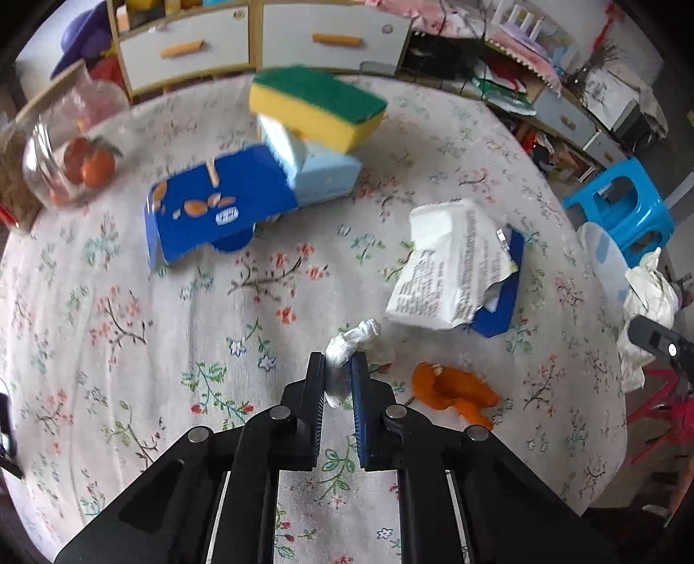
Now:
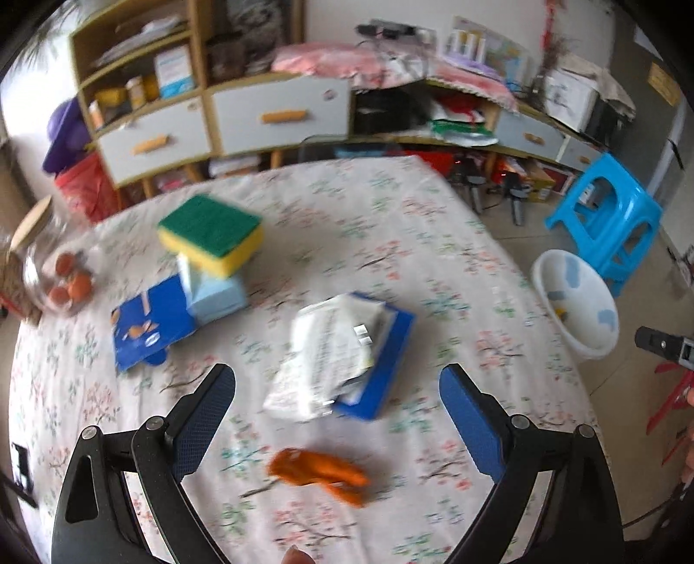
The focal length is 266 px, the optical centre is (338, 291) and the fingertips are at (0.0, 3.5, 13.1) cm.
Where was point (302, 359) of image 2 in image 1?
[446, 255]
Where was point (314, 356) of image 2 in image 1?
[461, 253]
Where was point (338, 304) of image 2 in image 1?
[469, 206]
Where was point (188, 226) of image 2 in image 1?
[303, 86]
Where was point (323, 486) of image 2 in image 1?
[459, 407]
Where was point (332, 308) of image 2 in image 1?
[467, 208]
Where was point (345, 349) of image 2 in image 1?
[488, 251]
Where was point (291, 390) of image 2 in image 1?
[429, 291]
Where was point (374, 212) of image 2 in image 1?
[461, 138]
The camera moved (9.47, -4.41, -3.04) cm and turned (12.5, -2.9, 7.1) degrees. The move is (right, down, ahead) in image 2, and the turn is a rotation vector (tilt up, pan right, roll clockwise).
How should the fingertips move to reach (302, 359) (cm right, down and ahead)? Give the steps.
In image 1: (446, 255)
Lens distortion: small
With the camera's turn undone = (446, 255) rotated by (-12.5, 2.9, -7.1) degrees = (459, 299)
Disparity in x = 459 - 302 = 157 px
Pixels from centre = 459 - 338 = 121 px
Depth = (focal length × move right - pixels from centre × move ahead) / disparity = (266 × 9.47 - 121 × (-3.04)) / 157 = (2519.02 - (-367.84)) / 157 = 2886.86 / 157 = 18.4 cm
Right of the camera = (x - centre x) × depth / focal length = (302 - 338) × 18.4 / 266 = -2.5 cm
Down from the camera = (y - centre y) × depth / focal length = (359 - 291) × 18.4 / 266 = 4.7 cm
Offset = (right, down, depth) - fingertips = (-2.5, 4.7, 18.4) - (0.0, 3.5, 13.1) = (-2.5, 1.2, 5.3) cm
Would the fingertips close on that exact spot? no
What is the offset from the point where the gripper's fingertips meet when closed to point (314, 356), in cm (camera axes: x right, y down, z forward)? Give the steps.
In image 1: (461, 253)
Lens distortion: small
With the camera's turn undone = (461, 253) rotated by (-12.5, 2.9, -7.1) degrees = (474, 295)
Disparity in x = 474 - 314 = 160 px
Pixels from centre = 474 - 338 = 136 px
Depth = (focal length × move right - pixels from centre × move ahead) / disparity = (266 × 9.47 - 136 × (-3.04)) / 160 = (2519.02 - (-413.44)) / 160 = 2932.46 / 160 = 18.3 cm
Right of the camera ≈ -1.8 cm
Down from the camera ≈ 4.5 cm
Offset = (right, down, depth) - fingertips = (-1.8, 4.5, 18.3) - (0.0, 3.5, 13.1) = (-1.8, 1.0, 5.2) cm
Would the fingertips close on that exact spot? no
